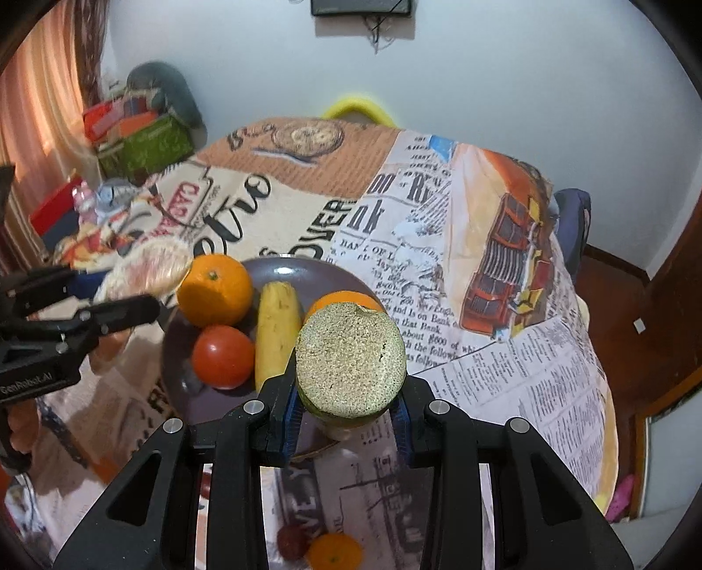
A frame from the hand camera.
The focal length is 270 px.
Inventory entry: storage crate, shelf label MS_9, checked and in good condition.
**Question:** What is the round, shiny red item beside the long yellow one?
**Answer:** It looks like a tomato.

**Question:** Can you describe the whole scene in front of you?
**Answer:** My gripper is holding a rounded object with a pale, speckled face above a dark plate of produce. The plate sits on a cloth printed like old newspapers, and another gripper reaches in from the left. Behind it are a pale wall, an orange curtain and a pile of colourful items.

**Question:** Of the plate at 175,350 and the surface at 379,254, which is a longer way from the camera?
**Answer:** the surface at 379,254

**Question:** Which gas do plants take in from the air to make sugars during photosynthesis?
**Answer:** Carbon dioxide

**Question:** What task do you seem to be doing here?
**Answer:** Moving produce to or from a plate.

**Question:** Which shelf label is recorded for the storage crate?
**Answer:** MS_9

